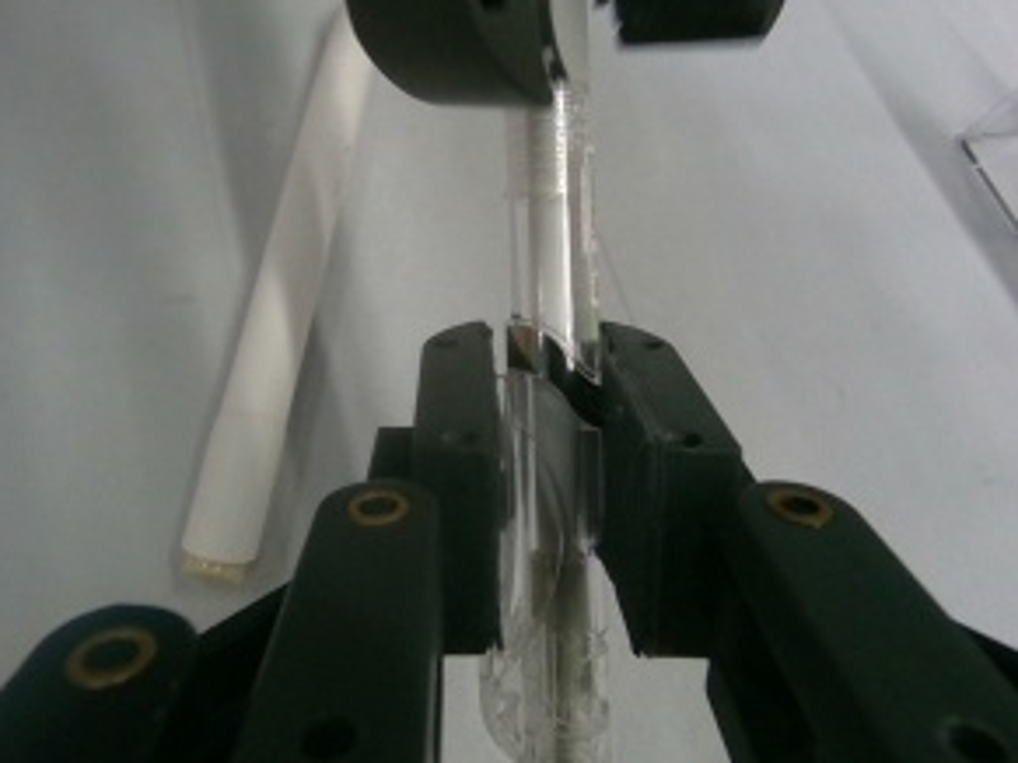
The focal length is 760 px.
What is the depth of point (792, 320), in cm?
20.5
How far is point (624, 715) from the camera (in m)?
0.146
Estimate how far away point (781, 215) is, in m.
0.221
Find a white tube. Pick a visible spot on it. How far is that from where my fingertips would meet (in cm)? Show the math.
Where the fingertips would meet: pixel (534, 389), depth ≈ 11.2 cm
White tube: pixel (246, 439), depth ≈ 13.6 cm
Ahead = object depth - fingertip depth = 13.6 - 11.2 = 2.4 cm
Right of the fingertips ≈ -4.9 cm
Down from the fingertips ≈ 1.0 cm
Total distance = √(ahead² + right² + down²) = √(2.4² + (-4.9)² + 1.0²) = 5.5 cm
